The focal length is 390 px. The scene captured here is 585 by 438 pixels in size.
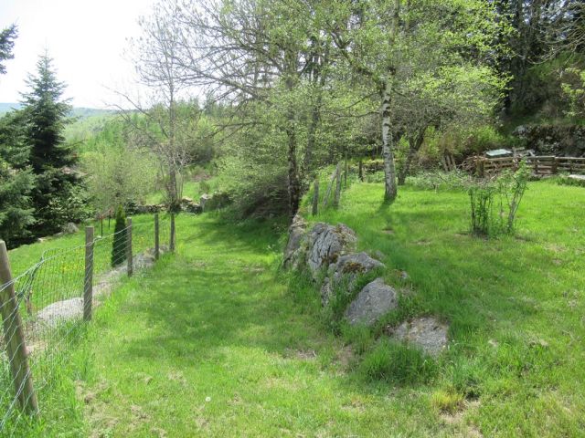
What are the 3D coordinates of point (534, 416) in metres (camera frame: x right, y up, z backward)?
(2.21, -1.81, -3.58)

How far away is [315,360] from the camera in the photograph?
5.54 meters

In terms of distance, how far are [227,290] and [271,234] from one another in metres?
9.67

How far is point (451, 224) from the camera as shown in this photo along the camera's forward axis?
9.70m

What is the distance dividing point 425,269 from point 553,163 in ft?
53.1

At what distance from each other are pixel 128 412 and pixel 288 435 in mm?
1659

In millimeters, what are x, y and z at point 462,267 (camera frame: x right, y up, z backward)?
(3000, -865, -6914)

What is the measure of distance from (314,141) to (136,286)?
1112cm

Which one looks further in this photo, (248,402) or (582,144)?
(582,144)

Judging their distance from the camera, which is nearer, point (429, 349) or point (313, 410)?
point (313, 410)

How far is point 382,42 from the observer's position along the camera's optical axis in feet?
38.0

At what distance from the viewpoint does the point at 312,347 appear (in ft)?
20.0

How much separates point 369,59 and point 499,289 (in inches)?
340

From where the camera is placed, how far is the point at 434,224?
32.4 ft

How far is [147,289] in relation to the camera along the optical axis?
9344 millimetres

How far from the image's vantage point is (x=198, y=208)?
3422cm

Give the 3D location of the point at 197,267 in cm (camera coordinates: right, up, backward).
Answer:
(-317, -164, -1308)

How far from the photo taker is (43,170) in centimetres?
2848

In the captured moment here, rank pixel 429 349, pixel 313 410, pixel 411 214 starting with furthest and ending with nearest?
pixel 411 214
pixel 429 349
pixel 313 410

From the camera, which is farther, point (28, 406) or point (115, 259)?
point (115, 259)

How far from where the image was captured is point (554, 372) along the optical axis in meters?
4.04

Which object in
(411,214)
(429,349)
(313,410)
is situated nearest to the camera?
(313,410)

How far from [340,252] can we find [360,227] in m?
1.87
